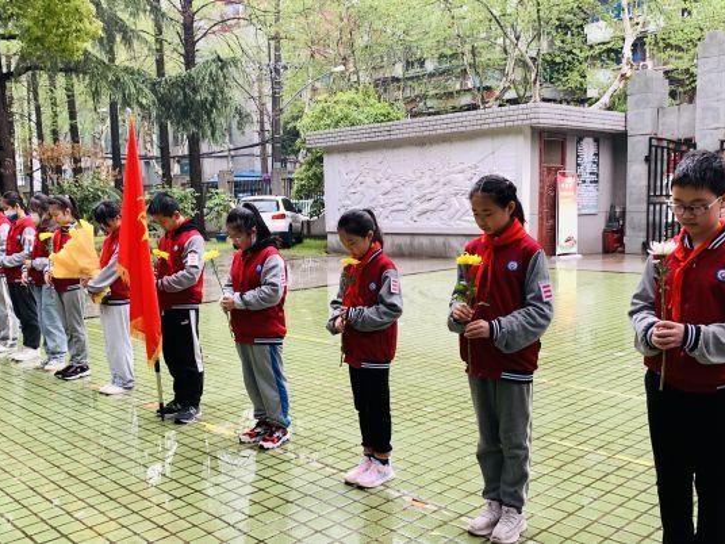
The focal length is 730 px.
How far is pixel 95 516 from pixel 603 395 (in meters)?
3.61

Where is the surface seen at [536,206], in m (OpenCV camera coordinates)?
(3.28, -1.24, 13.90)

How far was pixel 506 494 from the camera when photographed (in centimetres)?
319

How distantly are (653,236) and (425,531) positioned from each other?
1277 centimetres

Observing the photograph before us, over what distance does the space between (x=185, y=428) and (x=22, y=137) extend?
3117 cm

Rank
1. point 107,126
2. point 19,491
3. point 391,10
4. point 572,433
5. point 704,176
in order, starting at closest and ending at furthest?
point 704,176 → point 19,491 → point 572,433 → point 391,10 → point 107,126

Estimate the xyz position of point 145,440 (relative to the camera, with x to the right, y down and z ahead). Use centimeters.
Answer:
(-139, 108, 468)

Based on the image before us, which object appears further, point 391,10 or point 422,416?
point 391,10

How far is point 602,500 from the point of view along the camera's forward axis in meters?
3.62

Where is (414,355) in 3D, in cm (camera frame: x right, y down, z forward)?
(49, 78, 693)

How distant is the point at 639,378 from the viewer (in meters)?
5.90

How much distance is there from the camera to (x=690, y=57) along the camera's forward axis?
76.1ft

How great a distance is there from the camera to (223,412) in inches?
207

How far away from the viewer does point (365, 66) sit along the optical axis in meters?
27.0

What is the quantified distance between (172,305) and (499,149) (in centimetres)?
1019

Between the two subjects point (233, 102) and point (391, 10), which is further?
point (391, 10)

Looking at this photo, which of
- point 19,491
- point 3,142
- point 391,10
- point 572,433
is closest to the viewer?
point 19,491

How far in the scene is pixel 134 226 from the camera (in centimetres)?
490

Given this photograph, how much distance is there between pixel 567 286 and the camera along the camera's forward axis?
35.8 feet

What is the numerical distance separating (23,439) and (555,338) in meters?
4.94

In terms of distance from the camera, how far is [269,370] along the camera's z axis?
4.40 m

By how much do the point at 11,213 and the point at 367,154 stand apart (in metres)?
9.87

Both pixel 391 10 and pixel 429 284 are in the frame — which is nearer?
pixel 429 284
